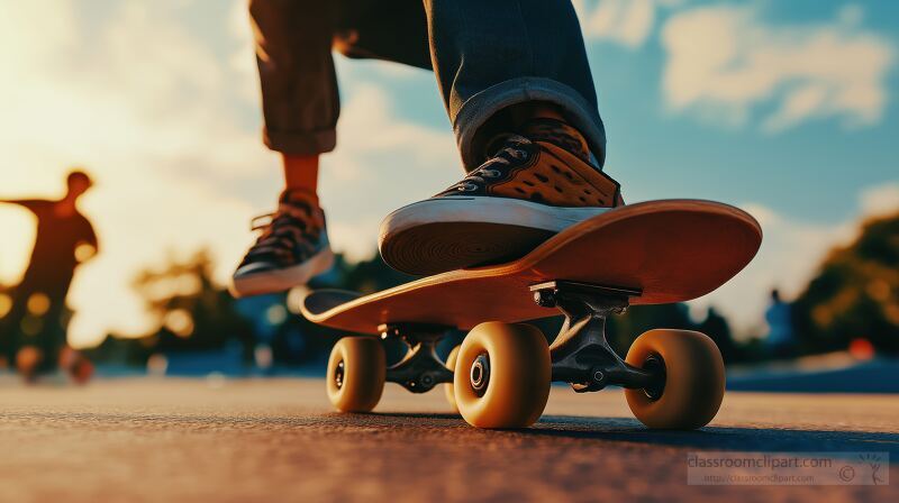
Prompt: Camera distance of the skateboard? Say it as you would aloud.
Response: eight hundred twenty-eight millimetres

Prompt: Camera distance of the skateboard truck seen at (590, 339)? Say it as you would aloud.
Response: eight hundred twenty millimetres

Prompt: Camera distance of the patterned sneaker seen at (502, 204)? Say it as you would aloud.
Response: seven hundred eighty-five millimetres

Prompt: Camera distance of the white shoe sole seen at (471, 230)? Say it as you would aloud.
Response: seven hundred eighty-eight millimetres

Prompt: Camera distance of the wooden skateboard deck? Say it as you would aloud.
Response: seven hundred seventy-nine millimetres

